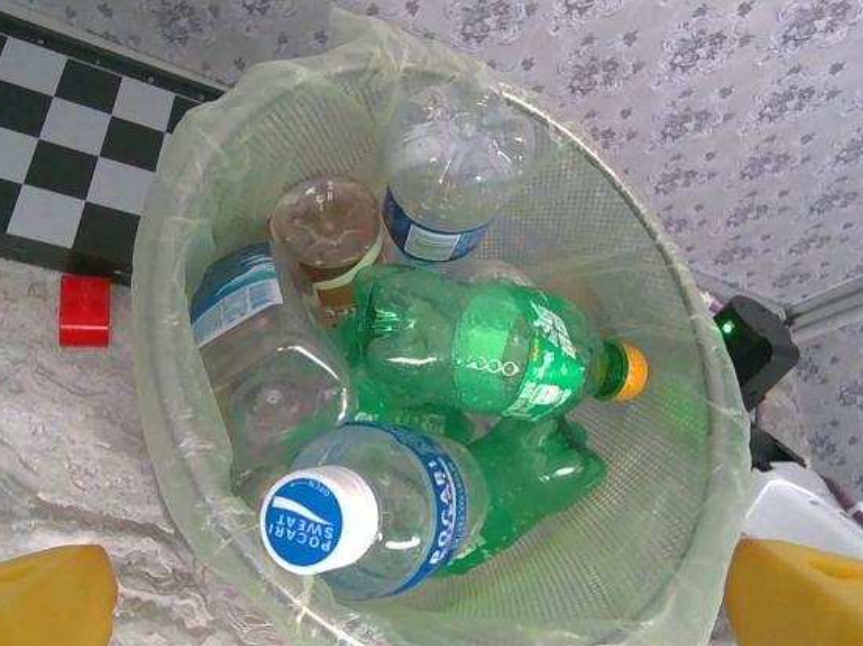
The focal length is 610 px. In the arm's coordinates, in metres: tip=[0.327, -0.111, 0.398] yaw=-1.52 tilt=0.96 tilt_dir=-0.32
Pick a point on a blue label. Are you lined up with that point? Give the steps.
Blue label: at (301, 514)
Going straight down, the gripper lands at: (255, 598)
Error right in the picture ≈ 0.008 m
Error up in the picture ≈ 0.023 m
Picture right, in the arm's axes = (cos(yaw), sin(yaw)) = (cos(-1.52), sin(-1.52)) = (0.051, -0.999)
Picture up, in the arm's axes = (-sin(yaw), cos(yaw)) = (0.999, 0.051)
Move = error right × picture right + error up × picture up = 0.008 × (0.051, -0.999) + 0.023 × (0.999, 0.051) = (0.023, -0.007) m
New position = tip + move = (0.327, -0.111) + (0.023, -0.007) = (0.350, -0.118) m
Length of the move = √(0.023² + (-0.007)²) = 0.024 m
Lined up (within 0.02 m)? 0.024 ≥ 0.02, so no
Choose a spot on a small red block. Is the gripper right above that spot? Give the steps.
Small red block: at (83, 319)
Going straight down, the gripper lands at: (255, 598)
Error right in the picture ≈ -0.079 m
Error up in the picture ≈ 0.189 m
Picture right, in the arm's axes = (cos(yaw), sin(yaw)) = (cos(-1.52), sin(-1.52)) = (0.051, -0.999)
Picture up, in the arm's axes = (-sin(yaw), cos(yaw)) = (0.999, 0.051)
Move = error right × picture right + error up × picture up = -0.079 × (0.051, -0.999) + 0.189 × (0.999, 0.051) = (0.185, 0.089) m
New position = tip + move = (0.327, -0.111) + (0.185, 0.089) = (0.512, -0.022) m
Length of the move = √(0.185² + 0.089²) = 0.205 m
Lined up (within 0.02 m)? 0.205 ≥ 0.02, so no
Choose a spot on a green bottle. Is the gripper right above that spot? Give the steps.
Green bottle: at (503, 350)
Going straight down, the gripper lands at: (255, 598)
Error right in the picture ≈ 0.098 m
Error up in the picture ≈ 0.101 m
Picture right, in the arm's axes = (cos(yaw), sin(yaw)) = (cos(-1.52), sin(-1.52)) = (0.051, -0.999)
Picture up, in the arm's axes = (-sin(yaw), cos(yaw)) = (0.999, 0.051)
Move = error right × picture right + error up × picture up = 0.098 × (0.051, -0.999) + 0.101 × (0.999, 0.051) = (0.106, -0.093) m
New position = tip + move = (0.327, -0.111) + (0.106, -0.093) = (0.433, -0.204) m
Length of the move = √(0.106² + (-0.093)²) = 0.141 m
Lined up (within 0.02 m)? 0.141 ≥ 0.02, so no
